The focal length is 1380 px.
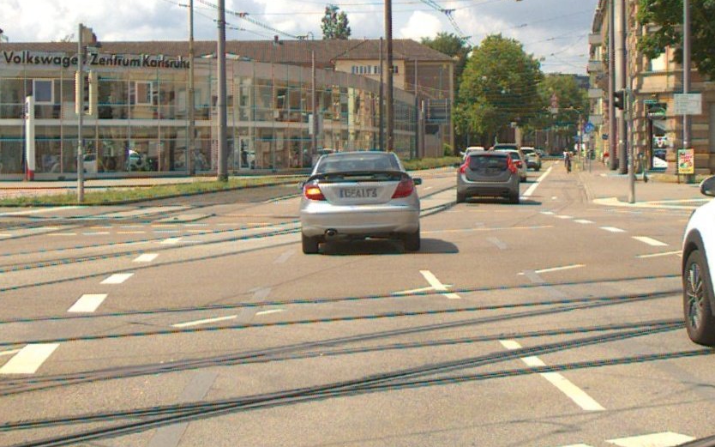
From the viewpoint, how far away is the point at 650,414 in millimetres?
7685

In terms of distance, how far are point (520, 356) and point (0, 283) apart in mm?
7640

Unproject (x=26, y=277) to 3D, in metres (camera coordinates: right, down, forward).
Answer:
(-3.91, 0.61, 16.19)

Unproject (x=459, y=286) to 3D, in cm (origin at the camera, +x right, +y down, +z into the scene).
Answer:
(109, 64, 1506)

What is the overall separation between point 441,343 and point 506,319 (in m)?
1.54

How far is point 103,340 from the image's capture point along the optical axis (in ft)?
34.8

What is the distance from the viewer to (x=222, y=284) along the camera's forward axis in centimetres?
1483

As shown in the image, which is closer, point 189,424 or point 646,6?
point 189,424

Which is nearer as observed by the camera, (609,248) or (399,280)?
(399,280)

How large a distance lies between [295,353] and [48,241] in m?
13.7

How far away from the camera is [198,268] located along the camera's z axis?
1691cm

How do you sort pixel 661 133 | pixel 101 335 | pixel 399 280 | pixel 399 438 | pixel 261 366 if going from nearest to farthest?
1. pixel 399 438
2. pixel 261 366
3. pixel 101 335
4. pixel 399 280
5. pixel 661 133

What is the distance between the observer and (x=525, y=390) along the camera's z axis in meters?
8.35

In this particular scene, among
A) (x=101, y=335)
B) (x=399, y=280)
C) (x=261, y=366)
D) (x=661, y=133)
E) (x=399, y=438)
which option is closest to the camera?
(x=399, y=438)

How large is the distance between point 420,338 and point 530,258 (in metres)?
7.23

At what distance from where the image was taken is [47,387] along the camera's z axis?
338 inches

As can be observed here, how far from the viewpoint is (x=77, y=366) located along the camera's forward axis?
950cm

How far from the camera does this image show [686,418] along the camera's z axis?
765 cm

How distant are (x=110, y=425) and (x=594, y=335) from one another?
15.2ft

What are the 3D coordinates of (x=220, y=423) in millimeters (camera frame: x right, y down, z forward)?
(-734, 1013, 7432)

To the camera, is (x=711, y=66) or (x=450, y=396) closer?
(x=450, y=396)

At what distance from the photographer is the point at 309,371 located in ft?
30.2

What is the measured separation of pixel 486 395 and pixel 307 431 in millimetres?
1377
